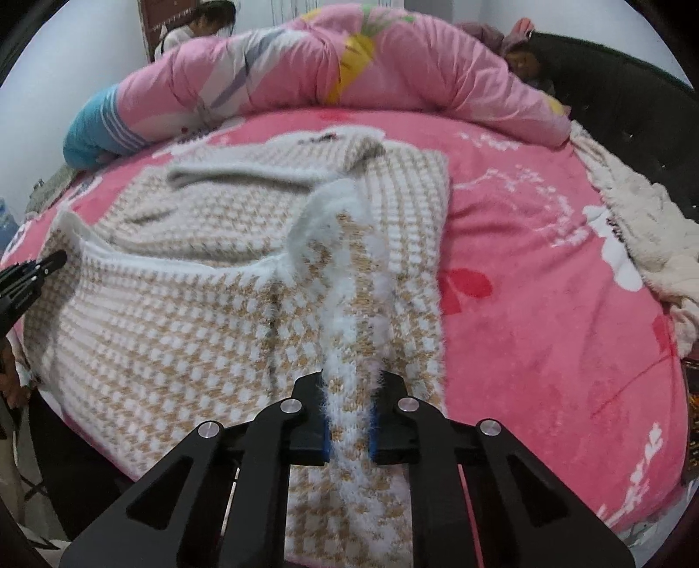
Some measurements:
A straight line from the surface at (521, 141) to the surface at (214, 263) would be 575 millimetres long.
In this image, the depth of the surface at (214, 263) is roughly 182 millimetres.
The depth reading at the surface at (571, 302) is 176 millimetres.
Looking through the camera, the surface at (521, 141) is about 400 millimetres away.
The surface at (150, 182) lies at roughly 260 millimetres from the camera.
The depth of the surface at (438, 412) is 73 millimetres.
